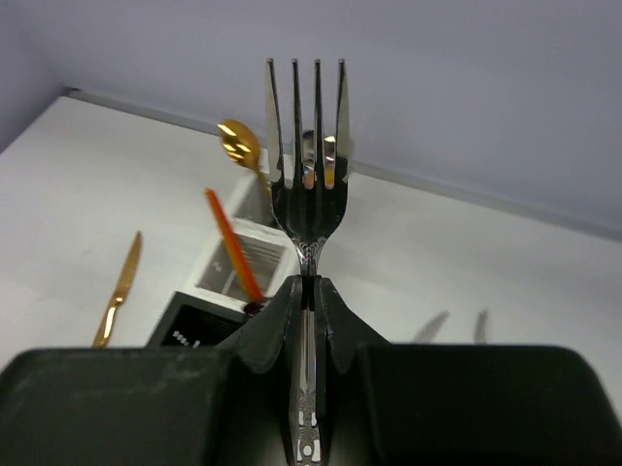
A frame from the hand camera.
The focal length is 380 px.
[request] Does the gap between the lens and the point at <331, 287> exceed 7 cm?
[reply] yes
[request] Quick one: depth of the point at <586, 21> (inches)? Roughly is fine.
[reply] 15
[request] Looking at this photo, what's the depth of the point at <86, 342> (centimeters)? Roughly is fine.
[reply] 50
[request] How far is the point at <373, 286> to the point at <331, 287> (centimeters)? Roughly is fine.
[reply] 42
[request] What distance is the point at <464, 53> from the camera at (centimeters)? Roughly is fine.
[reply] 45
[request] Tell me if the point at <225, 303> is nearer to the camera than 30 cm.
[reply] no
